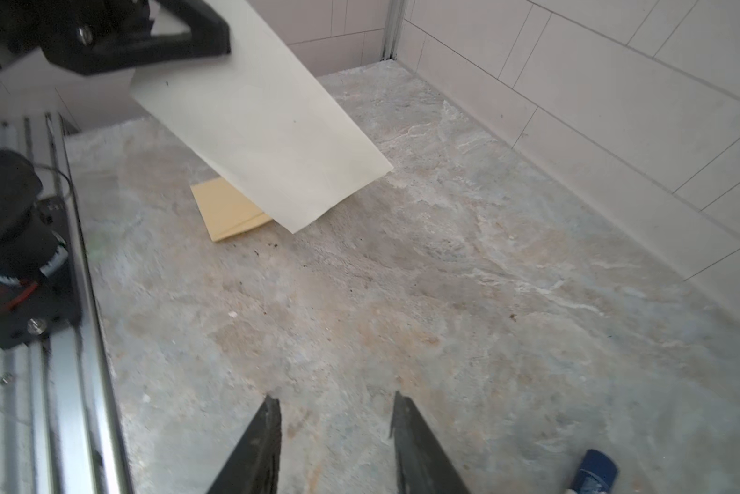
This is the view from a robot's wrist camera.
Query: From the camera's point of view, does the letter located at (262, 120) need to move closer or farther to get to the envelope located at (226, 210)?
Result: farther
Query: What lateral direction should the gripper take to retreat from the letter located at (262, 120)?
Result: right
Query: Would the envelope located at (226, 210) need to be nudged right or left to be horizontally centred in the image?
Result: right
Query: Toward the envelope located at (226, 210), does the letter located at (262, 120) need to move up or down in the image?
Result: down
